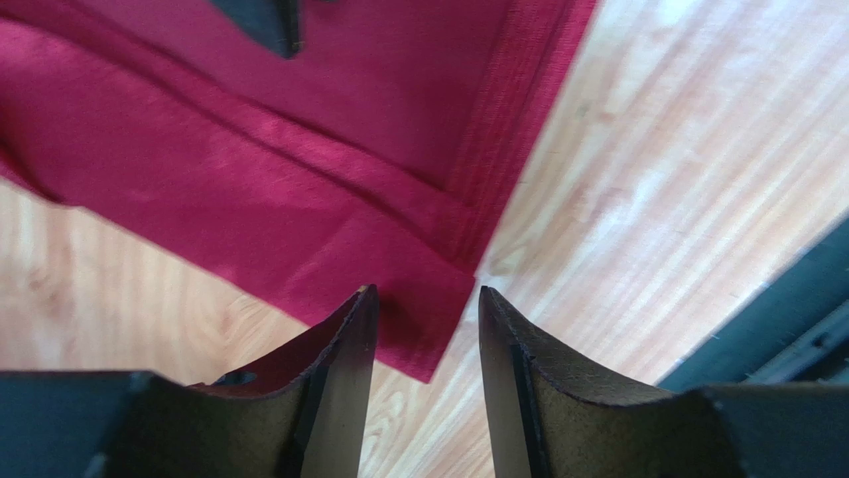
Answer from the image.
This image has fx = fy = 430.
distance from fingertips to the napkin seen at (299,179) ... 6.5cm
